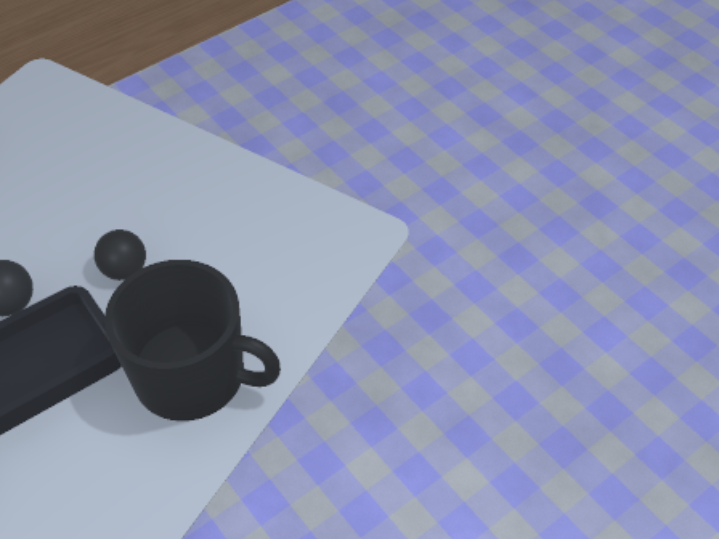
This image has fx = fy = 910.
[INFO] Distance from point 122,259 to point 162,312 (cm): 6 cm
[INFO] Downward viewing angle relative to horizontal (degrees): 52 deg
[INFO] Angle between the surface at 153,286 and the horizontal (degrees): 87 deg
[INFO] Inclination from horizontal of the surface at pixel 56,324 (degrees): 1 deg
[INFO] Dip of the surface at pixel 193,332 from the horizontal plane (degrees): 2 deg
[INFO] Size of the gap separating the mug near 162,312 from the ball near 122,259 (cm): 5 cm
